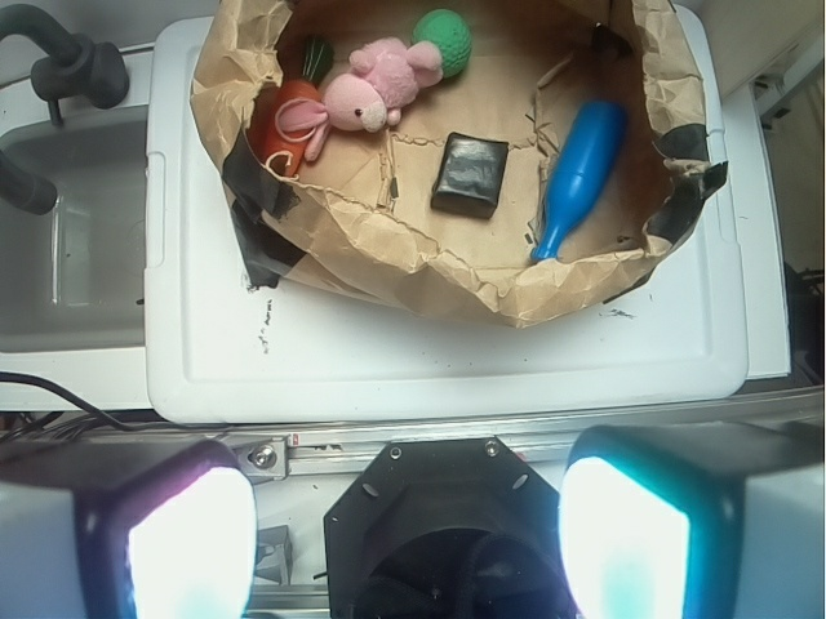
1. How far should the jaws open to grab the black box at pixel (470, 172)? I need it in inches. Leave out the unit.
1.6
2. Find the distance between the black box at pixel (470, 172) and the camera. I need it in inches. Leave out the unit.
10.5
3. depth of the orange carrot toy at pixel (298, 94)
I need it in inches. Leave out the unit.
10.5
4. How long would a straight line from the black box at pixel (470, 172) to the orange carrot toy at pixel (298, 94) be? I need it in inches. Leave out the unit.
4.7
